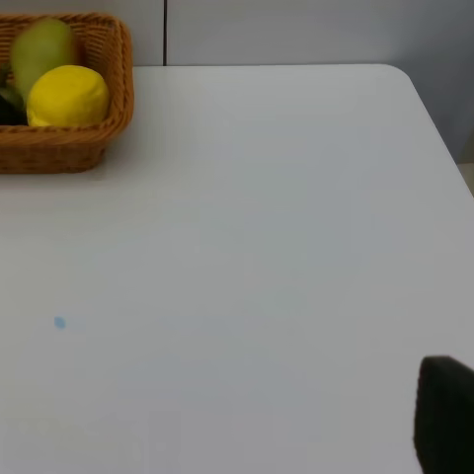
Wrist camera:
Ignoring sideways offset, the lemon is ahead of the fingertips along the gripper's axis by 41.7 cm.
With respect to the fingers, the lemon is located on the left.
